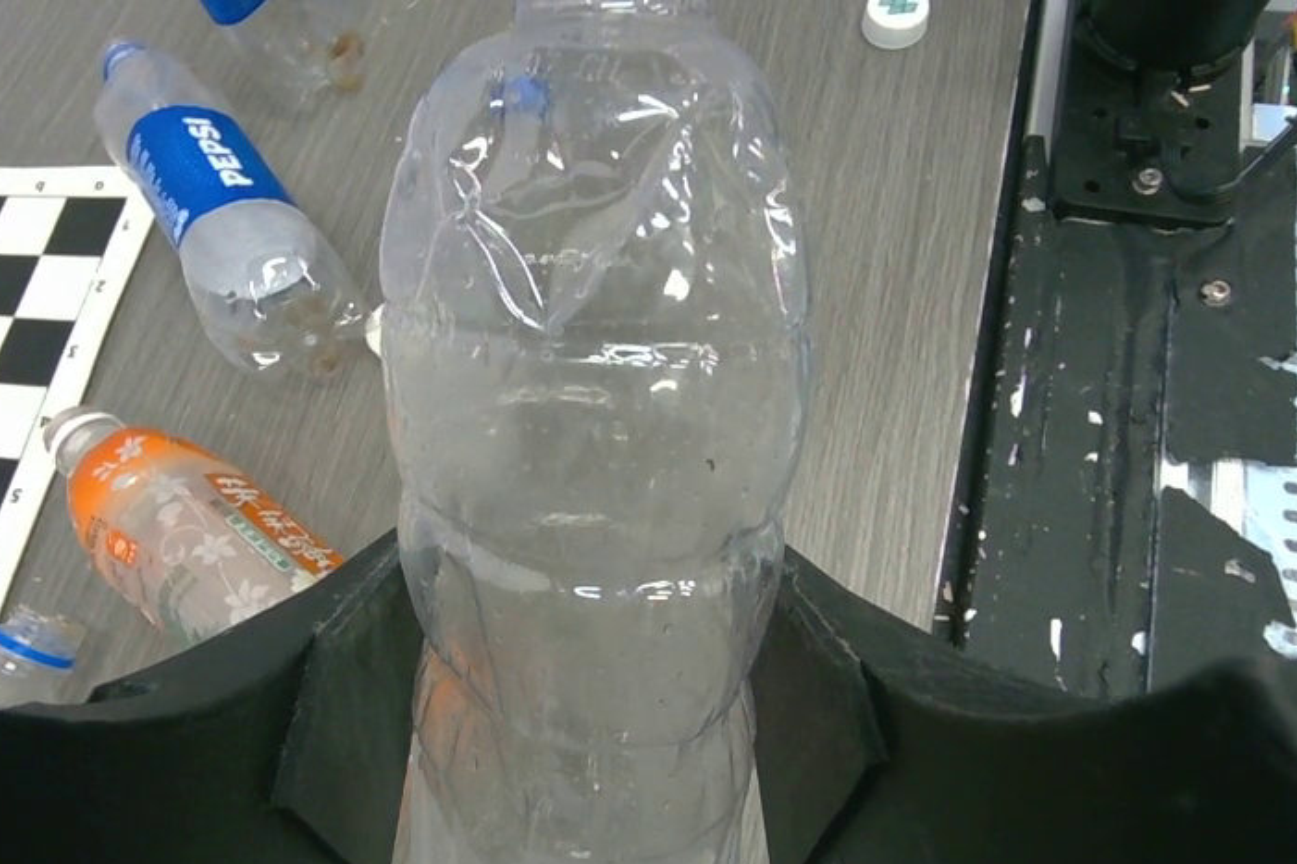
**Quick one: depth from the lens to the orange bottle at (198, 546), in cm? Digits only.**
27.6

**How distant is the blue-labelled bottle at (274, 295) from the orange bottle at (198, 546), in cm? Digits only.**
10.3

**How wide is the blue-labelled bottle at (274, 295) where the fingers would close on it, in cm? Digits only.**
5.3

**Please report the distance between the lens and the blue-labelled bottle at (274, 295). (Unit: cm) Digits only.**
31.5

